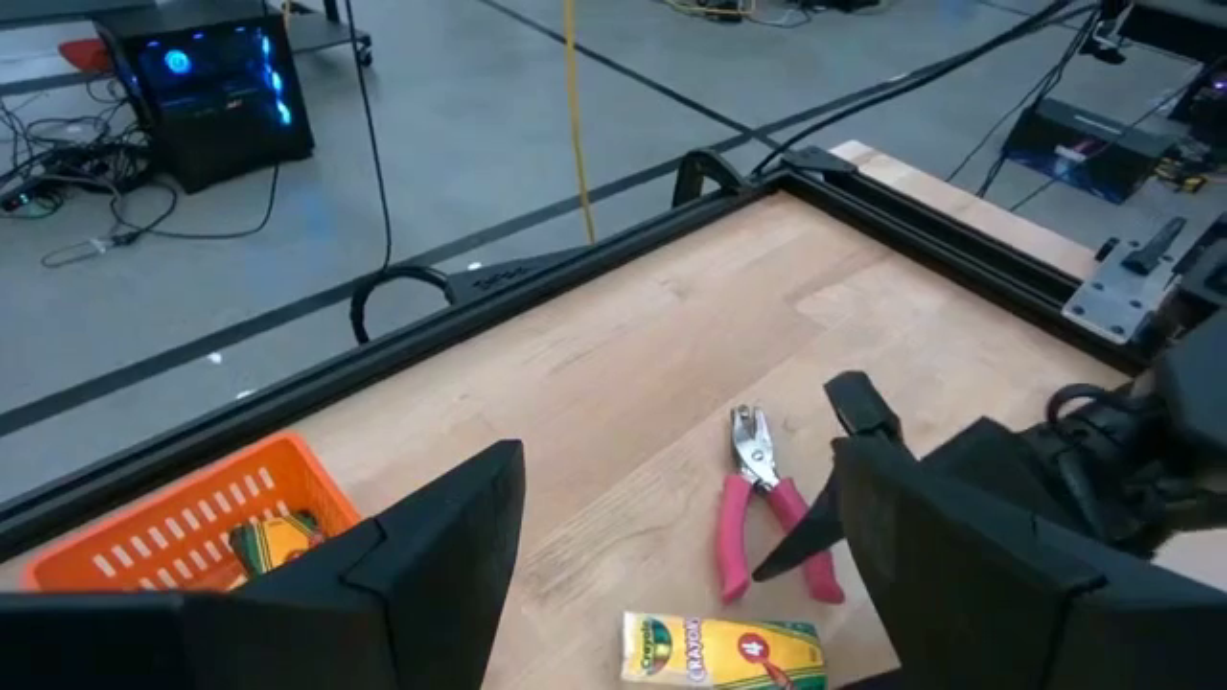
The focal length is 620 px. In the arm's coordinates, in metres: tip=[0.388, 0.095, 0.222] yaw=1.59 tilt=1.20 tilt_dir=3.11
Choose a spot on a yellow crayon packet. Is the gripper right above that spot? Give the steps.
Yellow crayon packet: at (696, 652)
Where the gripper would land: below the picture
Offset right in the picture ≈ 0.054 m
Offset up in the picture ≈ 0.053 m
Picture right, in the arm's axes = (cos(yaw), sin(yaw)) = (cos(1.59), sin(1.59)) = (-0.019, 1.000)
Picture up, in the arm's axes = (-sin(yaw), cos(yaw)) = (-1.000, -0.019)
Move = offset right × picture right + offset up × picture up = 0.054 × (-0.019, 1.000) + 0.053 × (-1.000, -0.019) = (-0.054, 0.053) m
New position = tip + move = (0.388, 0.095) + (-0.054, 0.053) = (0.334, 0.148) m
Distance to move = √((-0.054)² + 0.053²) = 0.076 m
Lined up (within 0.02 m)? 0.076 ≥ 0.02, so no
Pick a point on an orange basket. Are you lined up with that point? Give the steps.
Orange basket: at (156, 547)
Where the gripper would land: below the picture
Offset right in the picture ≈ -0.199 m
Offset up in the picture ≈ 0.082 m
Picture right, in the arm's axes = (cos(yaw), sin(yaw)) = (cos(1.59), sin(1.59)) = (-0.019, 1.000)
Picture up, in the arm's axes = (-sin(yaw), cos(yaw)) = (-1.000, -0.019)
Move = offset right × picture right + offset up × picture up = -0.199 × (-0.019, 1.000) + 0.082 × (-1.000, -0.019) = (-0.078, -0.201) m
New position = tip + move = (0.388, 0.095) + (-0.078, -0.201) = (0.310, -0.106) m
Distance to move = √((-0.078)² + (-0.201)²) = 0.216 m
Lined up (within 0.02 m)? 0.216 ≥ 0.02, so no
